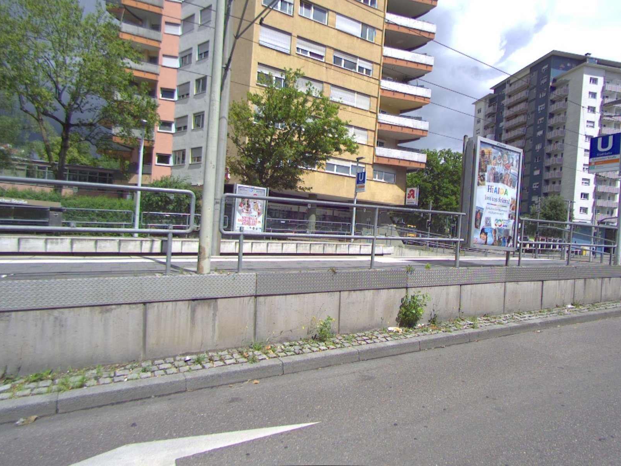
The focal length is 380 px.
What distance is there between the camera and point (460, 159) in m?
6.52

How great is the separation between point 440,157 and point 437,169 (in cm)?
342

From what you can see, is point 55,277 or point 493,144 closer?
point 55,277

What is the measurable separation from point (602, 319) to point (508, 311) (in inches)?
82.7

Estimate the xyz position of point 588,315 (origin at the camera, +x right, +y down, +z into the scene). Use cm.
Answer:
(540, 154, 720)

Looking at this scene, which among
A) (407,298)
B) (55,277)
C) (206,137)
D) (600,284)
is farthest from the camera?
(600,284)

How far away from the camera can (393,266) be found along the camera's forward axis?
5731mm

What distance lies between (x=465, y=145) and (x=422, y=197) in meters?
34.8

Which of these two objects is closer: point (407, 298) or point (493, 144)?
point (407, 298)

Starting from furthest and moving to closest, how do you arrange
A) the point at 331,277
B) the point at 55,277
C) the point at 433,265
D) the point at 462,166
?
the point at 462,166
the point at 433,265
the point at 331,277
the point at 55,277

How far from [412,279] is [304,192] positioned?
2712 centimetres

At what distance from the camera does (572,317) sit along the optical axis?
23.1 ft

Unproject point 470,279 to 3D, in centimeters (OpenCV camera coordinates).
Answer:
(273, 76, 643)

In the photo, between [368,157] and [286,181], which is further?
[368,157]

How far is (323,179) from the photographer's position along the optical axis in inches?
1205

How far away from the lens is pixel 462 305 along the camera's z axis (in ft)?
20.7

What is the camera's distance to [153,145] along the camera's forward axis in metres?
33.8

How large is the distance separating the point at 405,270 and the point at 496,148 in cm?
297

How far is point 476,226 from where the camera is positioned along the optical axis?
6.63 metres

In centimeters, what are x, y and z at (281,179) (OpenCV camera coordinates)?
(-183, -336, 2498)

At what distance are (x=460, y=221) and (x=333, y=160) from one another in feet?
82.5

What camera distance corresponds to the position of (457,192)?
656cm

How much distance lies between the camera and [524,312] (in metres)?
6.89
